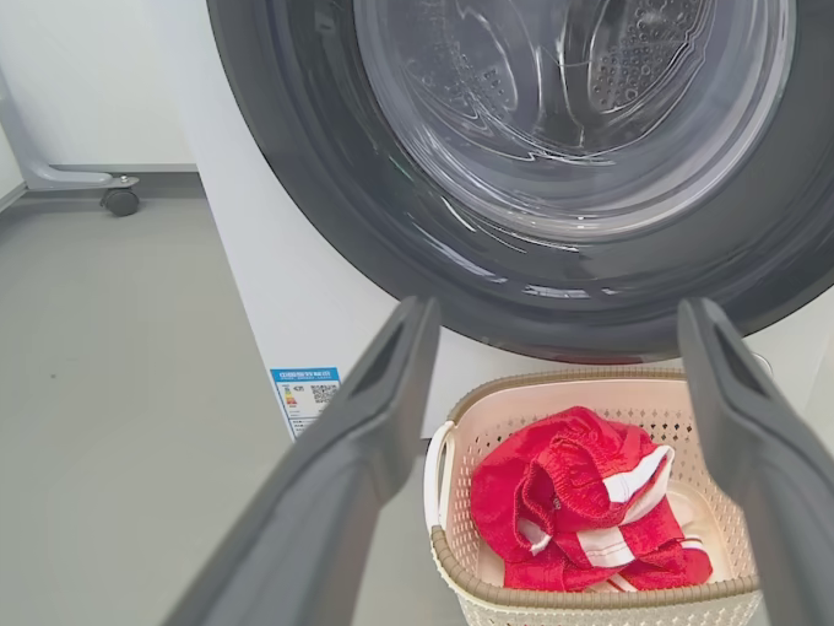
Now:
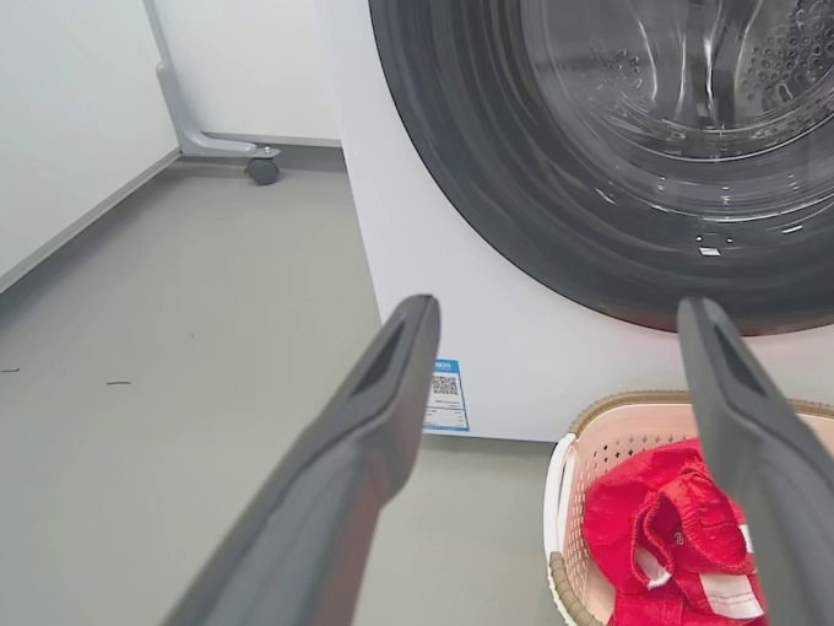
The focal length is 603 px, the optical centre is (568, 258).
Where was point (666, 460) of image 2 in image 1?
[539, 435]
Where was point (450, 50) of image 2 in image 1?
[300, 70]
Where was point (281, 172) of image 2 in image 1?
[141, 201]
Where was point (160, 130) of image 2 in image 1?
[1, 166]
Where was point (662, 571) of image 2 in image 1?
[543, 535]
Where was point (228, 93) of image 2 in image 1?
[77, 122]
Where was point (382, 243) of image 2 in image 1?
[249, 261]
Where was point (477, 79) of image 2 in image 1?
[329, 96]
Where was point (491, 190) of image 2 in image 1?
[352, 201]
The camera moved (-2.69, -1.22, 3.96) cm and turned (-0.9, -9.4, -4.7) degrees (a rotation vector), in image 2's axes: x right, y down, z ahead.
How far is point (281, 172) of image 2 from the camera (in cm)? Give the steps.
In image 1: (141, 201)
Lens distortion: too large to triangulate
Depth by eye ~ 123.6 cm
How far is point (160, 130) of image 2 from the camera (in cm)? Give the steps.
In image 1: (1, 166)
Lens distortion: too large to triangulate
Depth by eye ~ 112.3 cm
